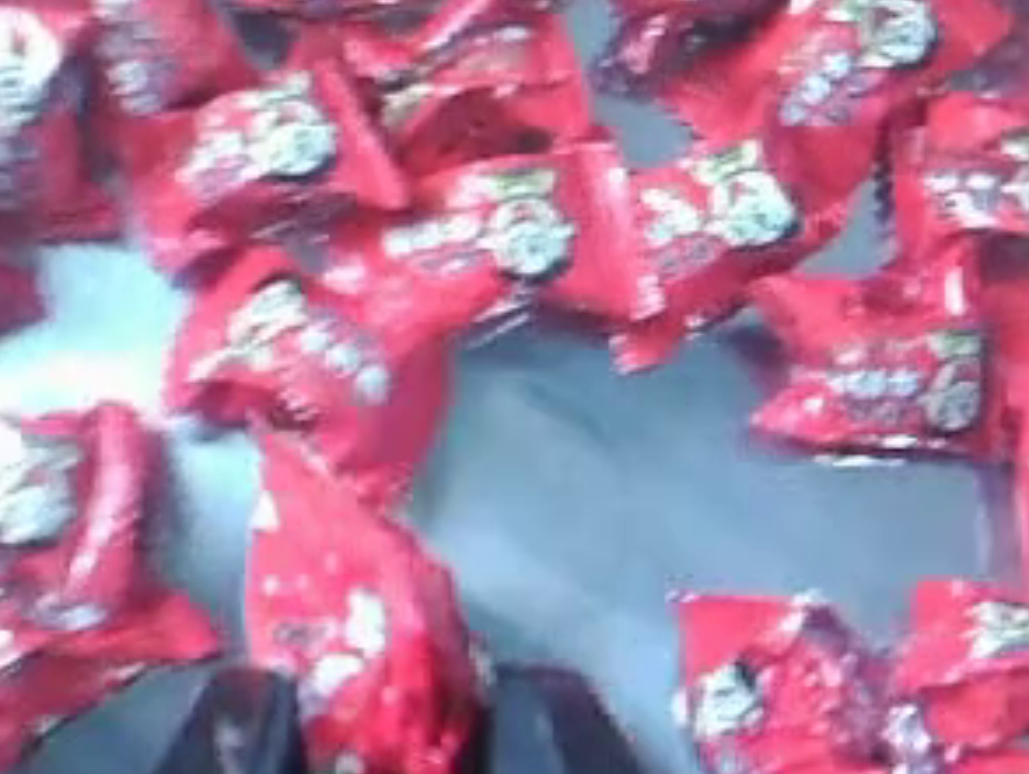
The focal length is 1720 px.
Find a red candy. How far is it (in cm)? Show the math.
Location: (278, 351)
Edges: (189, 312), (433, 434)
Span in the image = sqrt((433 - 189)^2 + (434 - 312)^2) = 273 px
Physical span ≈ 3.8 cm
Depth = focal length * physical span / span in the image = 1720 * 3.8 / 273 = 23.9 cm
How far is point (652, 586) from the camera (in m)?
0.243
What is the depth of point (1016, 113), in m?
0.231
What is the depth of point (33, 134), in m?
0.231
